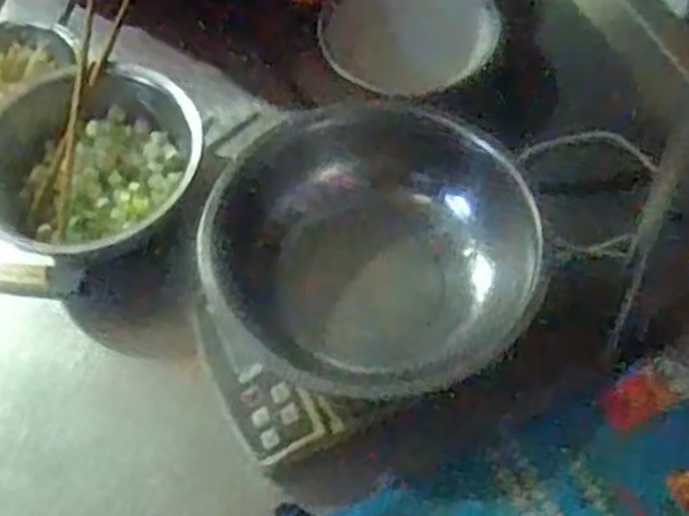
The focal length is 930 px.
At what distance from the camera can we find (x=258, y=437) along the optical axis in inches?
26.74

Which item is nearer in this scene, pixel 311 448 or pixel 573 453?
pixel 573 453

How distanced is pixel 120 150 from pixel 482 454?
0.402 metres

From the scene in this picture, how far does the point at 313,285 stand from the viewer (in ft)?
2.244

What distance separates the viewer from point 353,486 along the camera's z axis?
668 millimetres

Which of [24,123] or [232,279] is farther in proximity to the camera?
[24,123]

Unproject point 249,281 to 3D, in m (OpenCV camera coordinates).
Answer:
(-0.068, 0.017, 0.671)

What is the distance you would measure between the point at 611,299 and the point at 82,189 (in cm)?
43.4

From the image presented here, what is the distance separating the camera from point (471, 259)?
27.27 inches

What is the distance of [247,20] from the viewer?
88.1 cm

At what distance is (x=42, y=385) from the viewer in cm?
73.1

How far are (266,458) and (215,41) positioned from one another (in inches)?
16.16

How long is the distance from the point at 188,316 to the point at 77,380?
0.320 ft

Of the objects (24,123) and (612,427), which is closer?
(612,427)

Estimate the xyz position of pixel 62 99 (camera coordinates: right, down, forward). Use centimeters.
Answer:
(-23.7, -13.4, 79.3)

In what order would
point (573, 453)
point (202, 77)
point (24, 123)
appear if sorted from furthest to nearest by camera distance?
point (202, 77)
point (24, 123)
point (573, 453)

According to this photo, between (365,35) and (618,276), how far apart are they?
1.155ft

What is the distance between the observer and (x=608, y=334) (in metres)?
0.644

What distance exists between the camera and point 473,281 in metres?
0.684

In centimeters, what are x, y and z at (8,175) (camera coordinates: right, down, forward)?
(-27.3, -6.7, 77.2)

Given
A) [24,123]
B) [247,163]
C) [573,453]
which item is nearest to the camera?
[573,453]

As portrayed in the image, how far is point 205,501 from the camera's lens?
0.713 metres

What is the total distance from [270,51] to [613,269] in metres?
0.397
